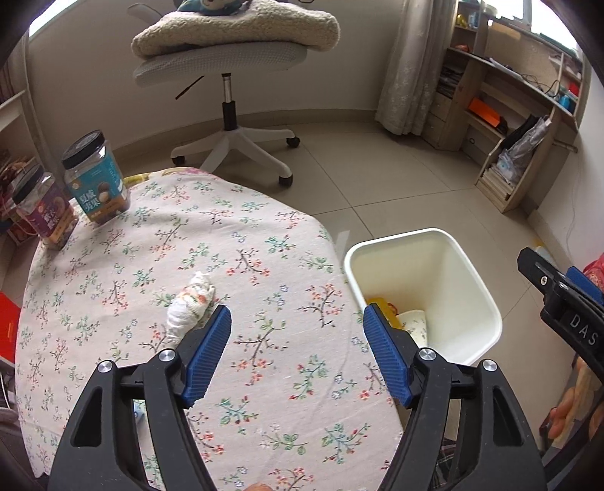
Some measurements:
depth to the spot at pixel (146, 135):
93.0 cm
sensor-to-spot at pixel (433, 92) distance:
96.1 cm
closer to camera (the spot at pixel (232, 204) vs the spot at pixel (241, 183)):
the spot at pixel (232, 204)
